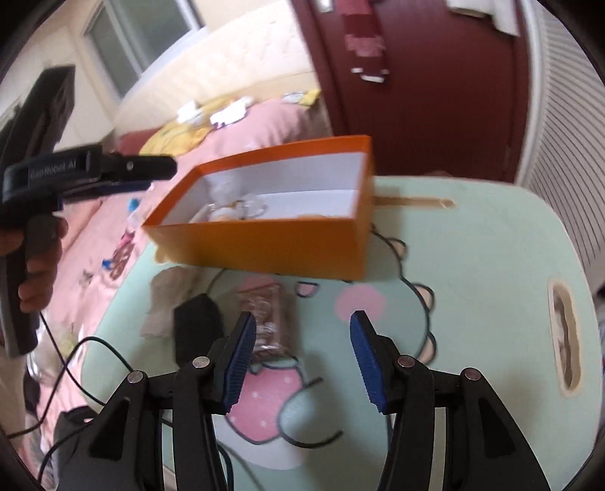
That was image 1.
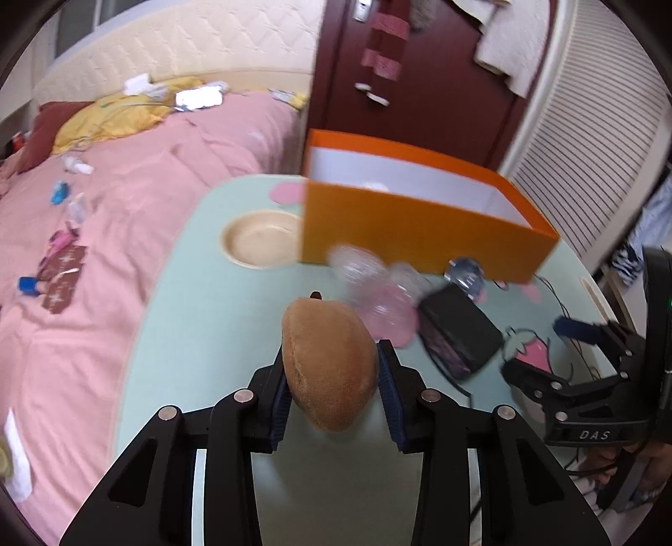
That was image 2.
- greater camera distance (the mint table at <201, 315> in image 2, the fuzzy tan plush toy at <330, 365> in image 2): the mint table
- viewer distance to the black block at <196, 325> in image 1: 16 cm
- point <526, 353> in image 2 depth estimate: 16 cm
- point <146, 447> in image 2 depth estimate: 5 cm
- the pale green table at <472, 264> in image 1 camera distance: 16 cm
